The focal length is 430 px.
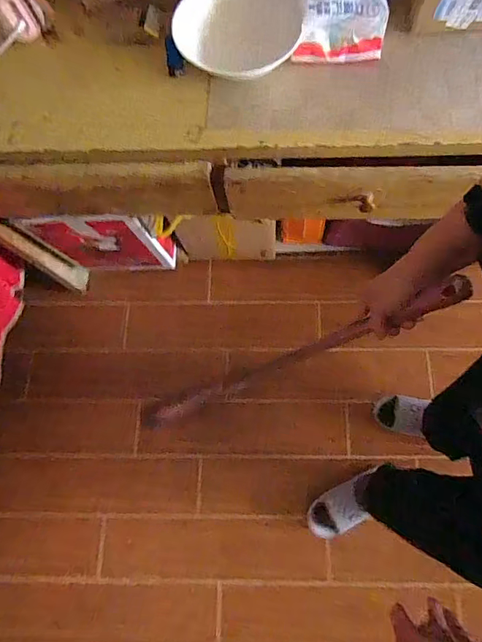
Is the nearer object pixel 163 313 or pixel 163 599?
pixel 163 599

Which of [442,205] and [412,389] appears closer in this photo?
[442,205]

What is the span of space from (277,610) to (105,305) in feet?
3.21

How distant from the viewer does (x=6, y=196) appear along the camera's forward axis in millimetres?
751

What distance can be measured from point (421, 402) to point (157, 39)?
3.600 feet

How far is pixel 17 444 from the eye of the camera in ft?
4.11

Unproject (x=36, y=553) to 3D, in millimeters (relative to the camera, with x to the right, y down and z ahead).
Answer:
(-526, 596, 1211)

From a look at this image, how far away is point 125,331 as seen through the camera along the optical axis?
1379 mm

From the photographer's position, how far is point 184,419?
1251mm

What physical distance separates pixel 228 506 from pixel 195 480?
4.56 inches

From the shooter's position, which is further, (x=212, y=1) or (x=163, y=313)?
(x=163, y=313)

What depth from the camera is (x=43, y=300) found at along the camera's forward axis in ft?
4.33

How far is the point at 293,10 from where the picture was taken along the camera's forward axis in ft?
1.99

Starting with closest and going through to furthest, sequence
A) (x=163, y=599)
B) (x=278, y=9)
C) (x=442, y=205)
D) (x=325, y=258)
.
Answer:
1. (x=278, y=9)
2. (x=442, y=205)
3. (x=163, y=599)
4. (x=325, y=258)

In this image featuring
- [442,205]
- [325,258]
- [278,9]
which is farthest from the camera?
[325,258]

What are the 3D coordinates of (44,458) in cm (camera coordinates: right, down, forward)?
(-53.8, 37.1, 125.5)

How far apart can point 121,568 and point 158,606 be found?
0.13 m

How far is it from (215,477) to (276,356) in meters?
0.38

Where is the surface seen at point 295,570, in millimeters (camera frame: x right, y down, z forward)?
(147, 643, 1175)

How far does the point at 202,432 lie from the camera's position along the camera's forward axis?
4.125 ft

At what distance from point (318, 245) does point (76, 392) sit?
0.85 metres

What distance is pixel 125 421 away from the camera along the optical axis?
1.31 m

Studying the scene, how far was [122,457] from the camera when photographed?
127.3 centimetres
